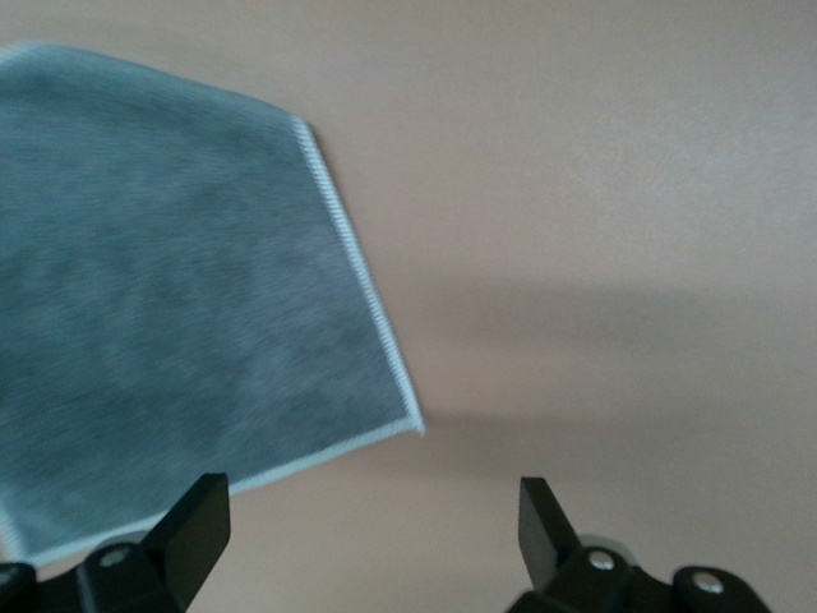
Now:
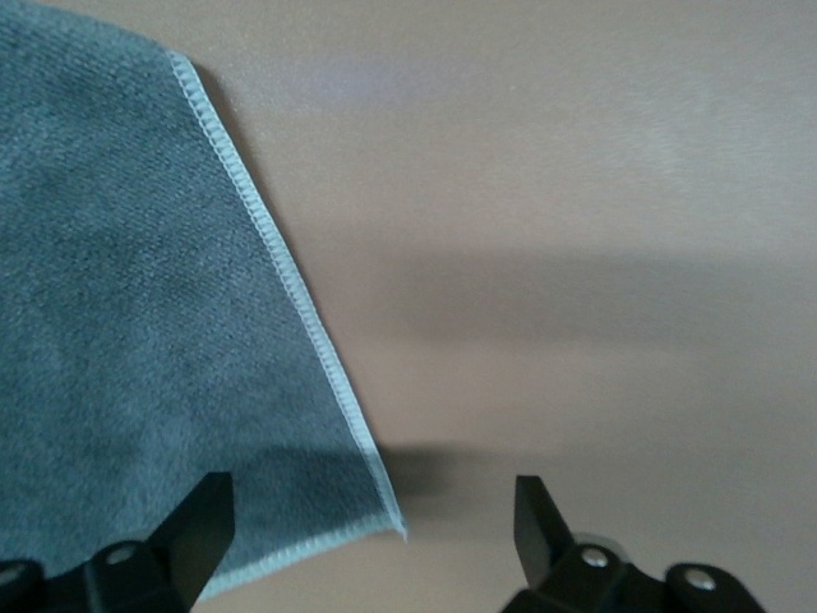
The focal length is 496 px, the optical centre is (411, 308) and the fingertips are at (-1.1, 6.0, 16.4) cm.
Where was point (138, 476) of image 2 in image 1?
[247, 386]
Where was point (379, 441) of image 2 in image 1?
[408, 368]
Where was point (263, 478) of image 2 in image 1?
[329, 392]
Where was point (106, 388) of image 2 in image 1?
[231, 326]
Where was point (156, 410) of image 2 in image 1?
[263, 342]
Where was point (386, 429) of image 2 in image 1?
[414, 362]
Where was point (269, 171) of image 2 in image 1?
[349, 189]
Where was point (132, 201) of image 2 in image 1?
[259, 205]
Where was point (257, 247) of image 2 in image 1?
[336, 236]
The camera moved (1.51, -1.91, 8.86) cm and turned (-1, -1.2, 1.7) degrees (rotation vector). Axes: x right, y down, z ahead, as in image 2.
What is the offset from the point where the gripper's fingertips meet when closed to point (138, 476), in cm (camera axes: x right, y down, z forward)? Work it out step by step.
Same point in image 1: (247, 386)
Lens distortion: small
Without the rotation = (247, 386) rotated by (1, 1.2, -1.7) degrees = (261, 381)
Disparity in x = 261 - 138 = 123 px
Pixels from centre = 261 - 411 = -150 px
Depth = (focal length · move right - pixels from centre · move ahead) / disparity = (496 · 1.51 - (-150) · 8.86) / 123 = (748.96 - (-1329)) / 123 = 2077.96 / 123 = 16.9 cm
Right of the camera = (x - centre x) · depth / focal length = (138 - 411) · 16.9 / 496 = -9.3 cm
Down from the camera = (y - centre y) · depth / focal length = (476 - 308) · 16.9 / 496 = 5.7 cm
From the fingertips = (right, down, depth) - fingertips = (-9.3, 5.7, 16.9) - (-1.1, 6.0, 16.4) = (-8.2, -0.3, 0.5) cm
Would closing now pinch that exact spot? no
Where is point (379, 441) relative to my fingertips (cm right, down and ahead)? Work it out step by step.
Same point in image 1: (408, 368)
Lens distortion: small
Without the rotation = (408, 368) rotated by (1, 1.2, -1.7) degrees = (420, 359)
Disparity in y = 359 - 441 = -82 px
Pixels from centre = 359 - 308 = 51 px
Depth = (focal length · move down - pixels from centre · move ahead) / disparity = (496 · (-1.91) - 51 · 8.86) / (-82) = (-947.36 - 451.86) / (-82) = -1399.22 / (-82) = 17.1 cm
Right of the camera = (x - centre x) · depth / focal length = (379 - 411) · 17.1 / 496 = -1.1 cm
Down from the camera = (y - centre y) · depth / focal length = (441 - 308) · 17.1 / 496 = 4.6 cm
From the fingertips = (right, down, depth) - fingertips = (-1.1, 4.6, 17.1) - (-1.1, 6.0, 16.4) = (0.0, -1.4, 0.7) cm
Would closing now pinch that exact spot? maybe
